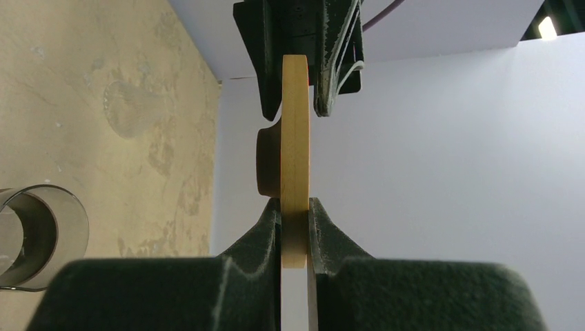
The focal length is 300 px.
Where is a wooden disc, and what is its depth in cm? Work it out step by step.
Pixel: (295, 121)
Edges: (281, 161), (309, 161)
Span in the image = 309 - 281 = 28 px
Physical span ≈ 1.1 cm
Depth = focal length * physical span / span in the image = 300 * 1.1 / 28 = 11.8 cm
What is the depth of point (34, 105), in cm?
33.8
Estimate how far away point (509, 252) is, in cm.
69.6
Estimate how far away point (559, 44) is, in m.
0.835
